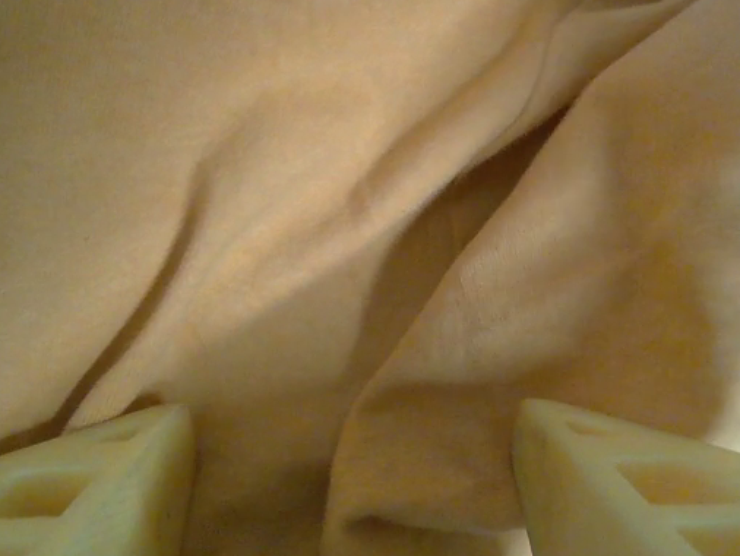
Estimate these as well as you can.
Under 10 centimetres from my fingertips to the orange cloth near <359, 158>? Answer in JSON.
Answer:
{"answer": true}
